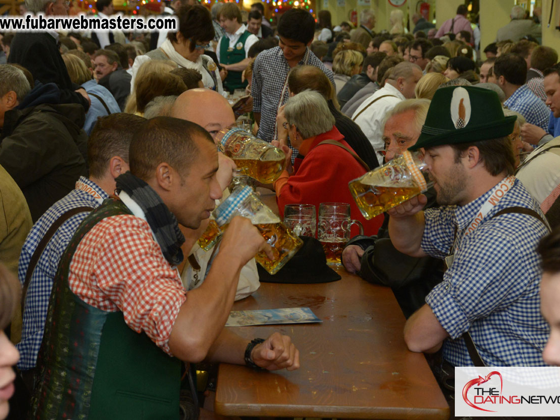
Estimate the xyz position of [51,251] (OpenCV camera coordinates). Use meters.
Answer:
(-0.68, 0.12, 1.96)

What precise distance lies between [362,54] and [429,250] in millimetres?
6253

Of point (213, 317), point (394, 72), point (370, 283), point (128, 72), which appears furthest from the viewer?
point (128, 72)

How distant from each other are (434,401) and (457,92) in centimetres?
91

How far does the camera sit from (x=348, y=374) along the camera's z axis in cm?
167

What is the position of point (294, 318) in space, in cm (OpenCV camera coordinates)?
(5, 34, 204)

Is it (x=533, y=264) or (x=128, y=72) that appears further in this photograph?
(x=128, y=72)

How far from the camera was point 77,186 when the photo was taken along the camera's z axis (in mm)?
2164

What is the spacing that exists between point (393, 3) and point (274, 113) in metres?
10.8

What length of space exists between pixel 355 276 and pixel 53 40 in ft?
9.27

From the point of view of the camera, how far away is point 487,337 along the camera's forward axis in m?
1.85

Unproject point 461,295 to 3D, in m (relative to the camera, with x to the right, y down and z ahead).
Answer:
(0.49, 0.23, 1.77)

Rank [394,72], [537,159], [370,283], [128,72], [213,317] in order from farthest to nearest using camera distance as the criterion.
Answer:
[128,72] > [394,72] > [537,159] > [370,283] > [213,317]

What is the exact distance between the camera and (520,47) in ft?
24.1

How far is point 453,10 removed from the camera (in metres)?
15.3

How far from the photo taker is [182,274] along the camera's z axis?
2.08 meters

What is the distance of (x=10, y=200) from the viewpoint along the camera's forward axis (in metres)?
2.63

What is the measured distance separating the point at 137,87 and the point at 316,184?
1.05 meters

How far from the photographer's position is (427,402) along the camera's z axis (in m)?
1.54

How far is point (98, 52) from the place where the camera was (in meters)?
7.14

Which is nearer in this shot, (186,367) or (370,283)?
(186,367)

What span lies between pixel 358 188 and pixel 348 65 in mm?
5470

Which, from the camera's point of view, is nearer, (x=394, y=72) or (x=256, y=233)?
(x=256, y=233)
